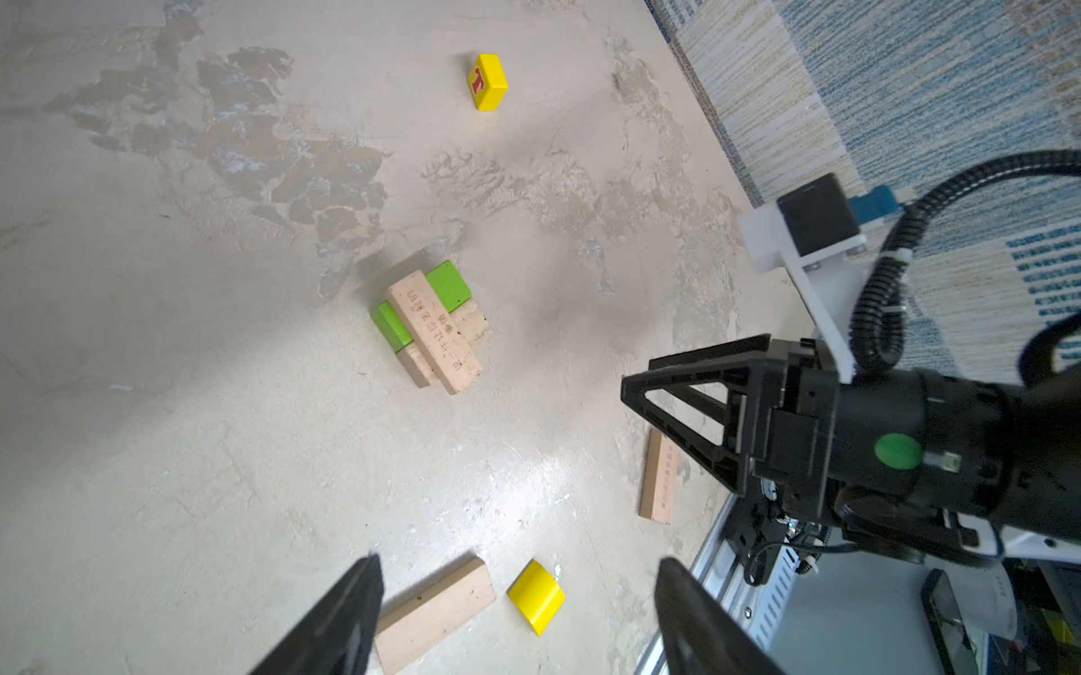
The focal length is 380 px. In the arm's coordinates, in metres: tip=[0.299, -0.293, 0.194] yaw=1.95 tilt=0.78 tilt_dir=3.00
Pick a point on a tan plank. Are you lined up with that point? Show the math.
Tan plank: at (452, 601)
Where the gripper would land if lowered straight down: (394, 455)
Gap right in the image ≈ 0.039 m
Gap up in the image ≈ -0.084 m
Image right, in the arm's axes = (cos(yaw), sin(yaw)) = (cos(1.95), sin(1.95)) = (-0.370, 0.929)
Image up, in the arm's axes = (-sin(yaw), cos(yaw)) = (-0.929, -0.370)
Move = gap right · image right + gap up · image up = 0.039 · (-0.370, 0.929) + (-0.084) · (-0.929, -0.370) = (0.064, 0.067) m
New position = tip + move = (0.299, -0.293) + (0.064, 0.067) = (0.363, -0.226) m
Length of the move = √(0.064² + 0.067²) = 0.093 m
Lined up (within 0.02 m)? 0.093 ≥ 0.02, so no
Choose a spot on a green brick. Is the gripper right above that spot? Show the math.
Green brick: at (448, 284)
Where the gripper would land if lowered straight down: (394, 455)
Gap right in the image ≈ 0.027 m
Gap up in the image ≈ 0.108 m
Image right, in the arm's axes = (cos(yaw), sin(yaw)) = (cos(1.95), sin(1.95)) = (-0.370, 0.929)
Image up, in the arm's axes = (-sin(yaw), cos(yaw)) = (-0.929, -0.370)
Move = gap right · image right + gap up · image up = 0.027 · (-0.370, 0.929) + 0.108 · (-0.929, -0.370) = (-0.110, -0.015) m
New position = tip + move = (0.299, -0.293) + (-0.110, -0.015) = (0.189, -0.308) m
Length of the move = √((-0.110)² + (-0.015)²) = 0.111 m
Lined up (within 0.02 m)? 0.111 ≥ 0.02, so no
